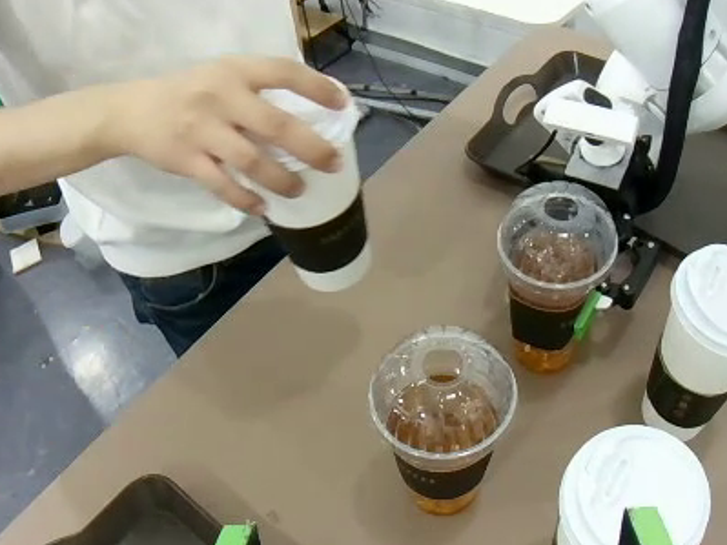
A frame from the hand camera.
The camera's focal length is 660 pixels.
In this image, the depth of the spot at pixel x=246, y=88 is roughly thirty-six centimetres.
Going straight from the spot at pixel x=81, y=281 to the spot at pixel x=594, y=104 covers one hundred eighty-three centimetres.
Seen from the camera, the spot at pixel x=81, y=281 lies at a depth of one hundred ninety-eight centimetres.
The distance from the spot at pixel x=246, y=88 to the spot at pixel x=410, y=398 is twenty-one centimetres.
